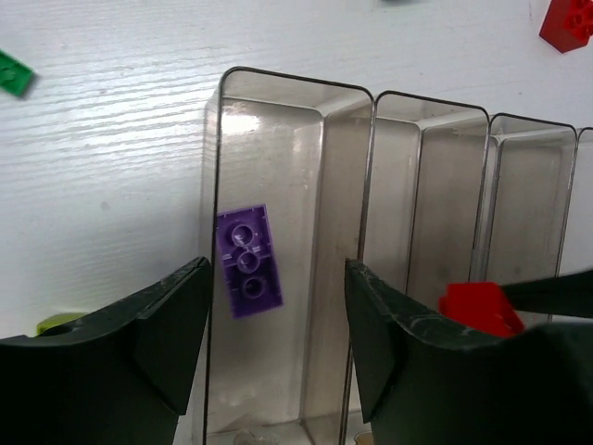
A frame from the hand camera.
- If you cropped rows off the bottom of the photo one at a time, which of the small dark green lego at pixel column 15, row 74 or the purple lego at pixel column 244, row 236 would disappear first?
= the purple lego
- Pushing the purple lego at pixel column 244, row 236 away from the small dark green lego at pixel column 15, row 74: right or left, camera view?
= right
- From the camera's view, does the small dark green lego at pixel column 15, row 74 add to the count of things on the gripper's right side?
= no
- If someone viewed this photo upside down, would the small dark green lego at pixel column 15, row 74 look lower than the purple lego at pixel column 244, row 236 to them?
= yes
